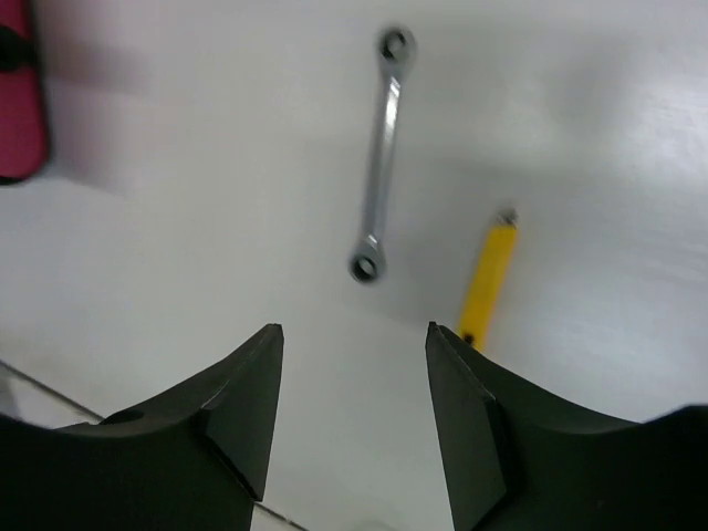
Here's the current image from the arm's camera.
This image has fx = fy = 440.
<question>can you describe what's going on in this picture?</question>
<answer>two black gripper fingers reach in from the bottom over a pale, slightly shiny surface. a double-ended ring wrench lies near the middle, with a slim yellow object to its right. part of something red with black edging shows at the top left, and a thin dark line crosses the bottom left.</answer>
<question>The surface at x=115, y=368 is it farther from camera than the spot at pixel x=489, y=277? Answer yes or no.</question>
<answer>Yes.</answer>
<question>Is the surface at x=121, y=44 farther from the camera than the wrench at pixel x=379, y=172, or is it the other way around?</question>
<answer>The surface at x=121, y=44.</answer>
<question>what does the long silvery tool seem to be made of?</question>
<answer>it looks like shiny metal, probably steel.</answer>
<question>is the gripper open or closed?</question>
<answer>it's open, with a clear gap between its two fingers.</answer>
